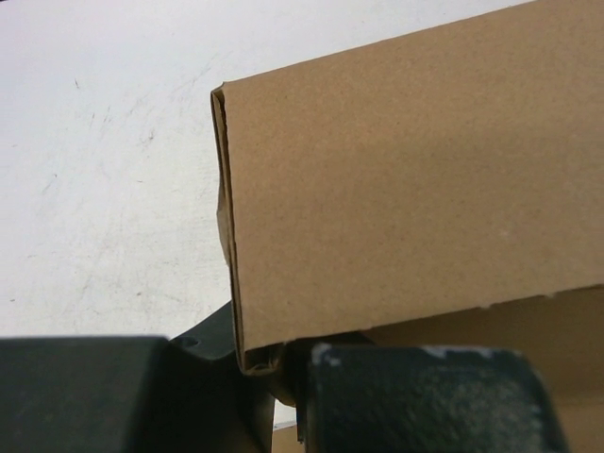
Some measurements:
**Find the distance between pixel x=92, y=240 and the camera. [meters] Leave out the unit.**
0.297

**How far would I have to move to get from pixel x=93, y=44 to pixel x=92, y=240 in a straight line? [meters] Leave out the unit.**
0.251

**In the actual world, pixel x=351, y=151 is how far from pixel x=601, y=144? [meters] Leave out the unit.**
0.043

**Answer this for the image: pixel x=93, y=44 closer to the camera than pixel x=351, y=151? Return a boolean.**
false

